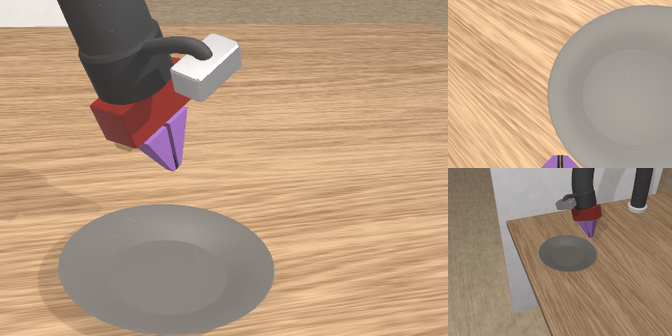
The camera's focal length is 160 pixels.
Query: Which of the surface at <454, 40> and the plate at pixel <620, 91> is at the greater distance from the camera?
A. the plate at pixel <620, 91>
B. the surface at <454, 40>
Result: B.
Query: How much extra depth does the surface at <454, 151> have over the surface at <594, 158>?
A. 0.121 m
B. 0.217 m
Result: A.
Query: How far is the surface at <454, 151> away from the plate at pixel <620, 91>?
A. 2.008 m
B. 1.108 m
C. 0.611 m
D. 0.337 m
Result: D.
Query: Depth-wise, which is further back, the surface at <538, 18> or the surface at <489, 47>?
A. the surface at <538, 18>
B. the surface at <489, 47>
Result: B.
Query: How far apart are the surface at <523, 80> and the surface at <538, 18> in real space, point to point?
A. 0.046 m
B. 0.096 m
C. 0.200 m
Result: B.
Query: How far away from the viewer does the surface at <493, 73> sit?
A. 0.270 m
B. 1.180 m
C. 0.564 m
Result: A.
